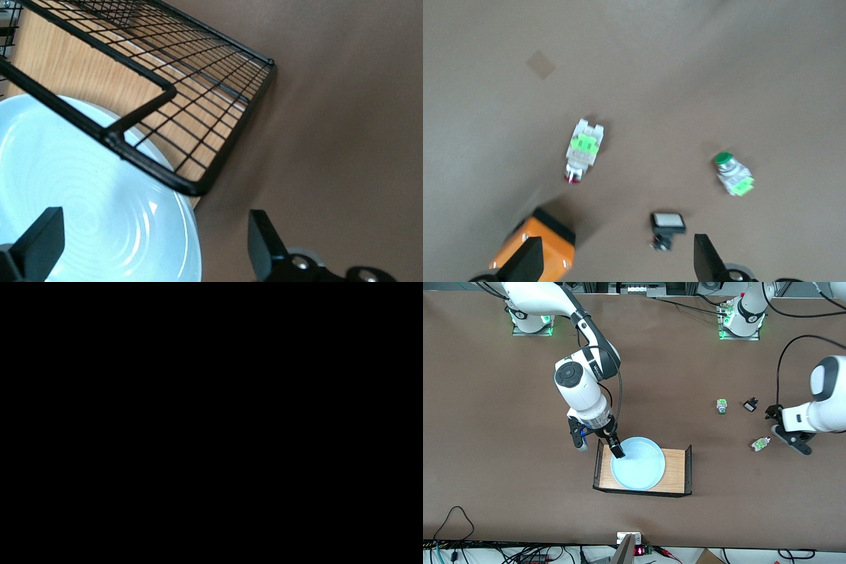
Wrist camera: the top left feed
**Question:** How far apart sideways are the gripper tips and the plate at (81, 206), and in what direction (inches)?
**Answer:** left 2

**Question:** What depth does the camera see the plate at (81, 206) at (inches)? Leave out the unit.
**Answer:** 8

